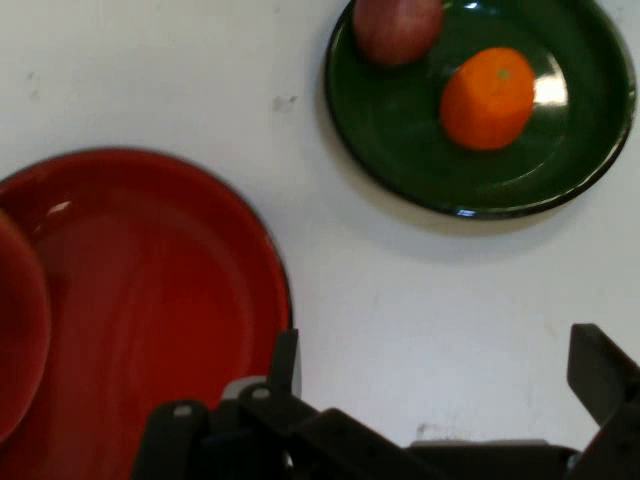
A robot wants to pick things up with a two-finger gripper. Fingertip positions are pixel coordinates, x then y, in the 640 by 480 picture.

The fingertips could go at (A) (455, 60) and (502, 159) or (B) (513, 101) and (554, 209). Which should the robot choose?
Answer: A

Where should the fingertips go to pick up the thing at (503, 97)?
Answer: [[430, 85], [539, 128]]

